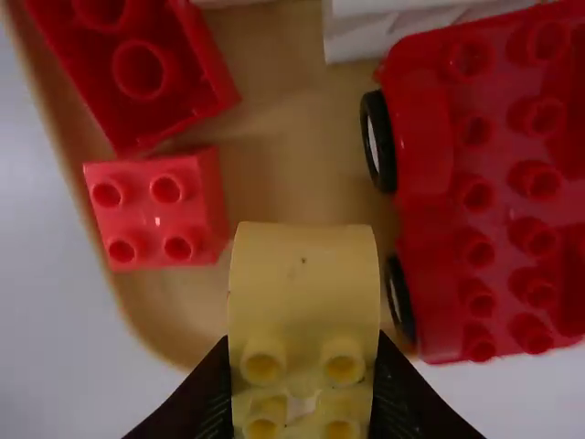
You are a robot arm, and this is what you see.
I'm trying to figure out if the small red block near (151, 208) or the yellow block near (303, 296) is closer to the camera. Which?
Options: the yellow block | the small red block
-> the yellow block
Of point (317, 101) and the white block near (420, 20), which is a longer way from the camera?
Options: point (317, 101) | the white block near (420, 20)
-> point (317, 101)
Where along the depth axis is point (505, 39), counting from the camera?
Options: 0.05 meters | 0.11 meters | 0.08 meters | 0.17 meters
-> 0.08 meters
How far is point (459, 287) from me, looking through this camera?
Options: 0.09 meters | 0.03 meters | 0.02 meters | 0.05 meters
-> 0.09 meters
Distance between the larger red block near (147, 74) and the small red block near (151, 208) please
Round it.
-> 0.03 meters
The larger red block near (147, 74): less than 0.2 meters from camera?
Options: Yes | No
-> Yes
